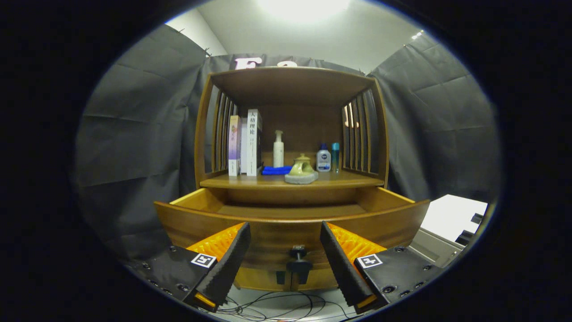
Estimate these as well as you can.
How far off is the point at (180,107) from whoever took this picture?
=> 28.5 inches.
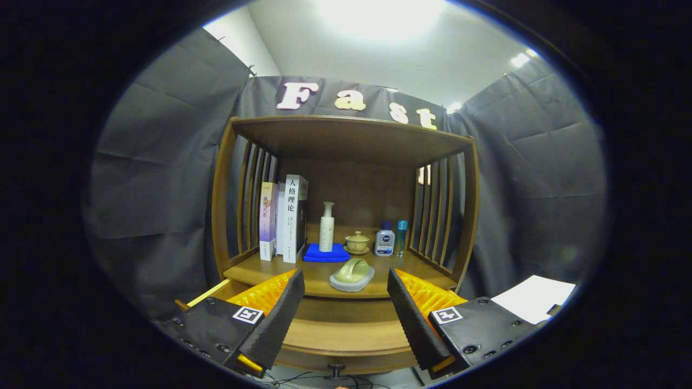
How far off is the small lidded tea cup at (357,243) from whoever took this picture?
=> 21.2 inches.
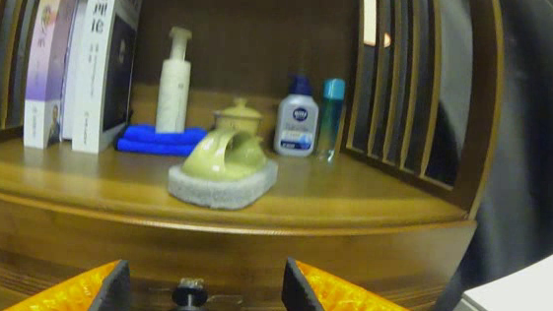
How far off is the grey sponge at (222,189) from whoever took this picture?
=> 9.2 inches.
